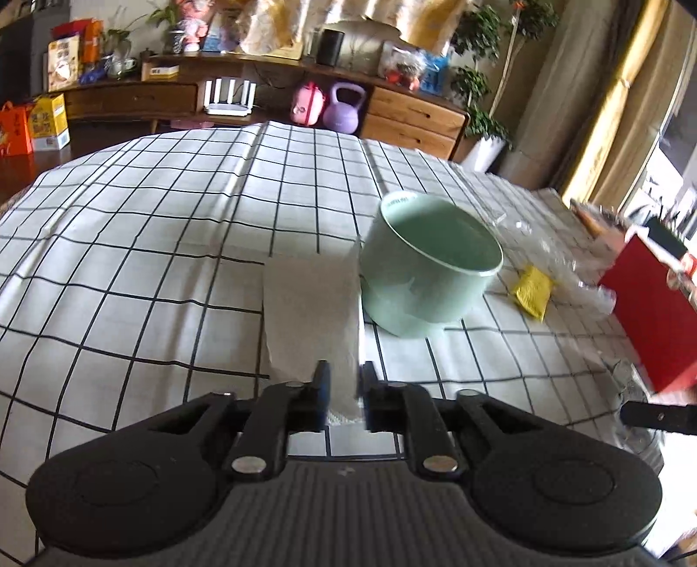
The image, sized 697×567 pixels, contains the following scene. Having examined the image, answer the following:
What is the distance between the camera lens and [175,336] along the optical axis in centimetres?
17.8

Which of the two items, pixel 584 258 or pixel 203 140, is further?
pixel 584 258

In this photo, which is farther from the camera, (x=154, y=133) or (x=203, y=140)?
(x=154, y=133)

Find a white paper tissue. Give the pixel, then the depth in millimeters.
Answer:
(312,314), 208 millimeters

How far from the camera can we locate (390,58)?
1.379 metres

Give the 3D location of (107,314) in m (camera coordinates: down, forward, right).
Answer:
(0.016, 0.171, -0.154)

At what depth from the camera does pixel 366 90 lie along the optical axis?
4.546 feet

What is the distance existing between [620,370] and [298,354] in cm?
34.8

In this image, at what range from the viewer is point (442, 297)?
18.2 centimetres

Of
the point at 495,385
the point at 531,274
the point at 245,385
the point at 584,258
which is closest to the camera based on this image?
the point at 245,385

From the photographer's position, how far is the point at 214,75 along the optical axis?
1318 millimetres

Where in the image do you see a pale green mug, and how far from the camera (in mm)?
(429, 266), 169 mm

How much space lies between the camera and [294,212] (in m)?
0.303

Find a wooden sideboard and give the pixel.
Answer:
(414,117)

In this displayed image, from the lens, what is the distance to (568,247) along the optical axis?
0.452 m

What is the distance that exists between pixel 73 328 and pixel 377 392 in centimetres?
19.2

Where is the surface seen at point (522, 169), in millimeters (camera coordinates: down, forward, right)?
(-705, 1618, 1041)

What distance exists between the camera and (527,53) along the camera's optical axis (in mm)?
1279

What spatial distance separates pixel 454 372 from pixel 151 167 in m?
0.368

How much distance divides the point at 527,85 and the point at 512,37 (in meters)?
0.357
